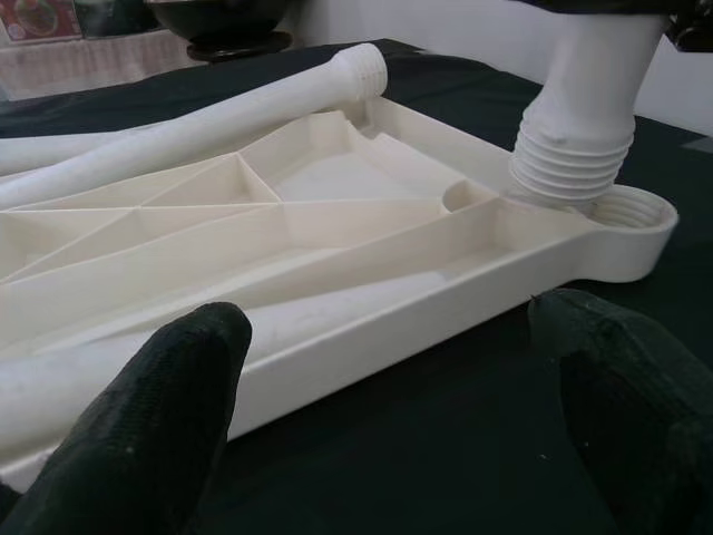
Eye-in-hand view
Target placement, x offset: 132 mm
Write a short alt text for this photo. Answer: White plastic furniture-like parts being put together on a dark cloth, seen from between two dark gripper fingers.
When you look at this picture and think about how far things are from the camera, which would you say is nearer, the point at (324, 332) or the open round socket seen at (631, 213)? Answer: point at (324, 332)
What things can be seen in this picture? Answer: A white ribbed plastic panel, white tubes with threaded ends, dark gripper fingers, a dark tablecloth and a dark bowl-like object in the background.
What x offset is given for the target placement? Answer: The x offset given is 132 mm.
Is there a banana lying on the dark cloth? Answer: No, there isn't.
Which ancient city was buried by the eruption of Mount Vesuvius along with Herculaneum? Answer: Pompeii
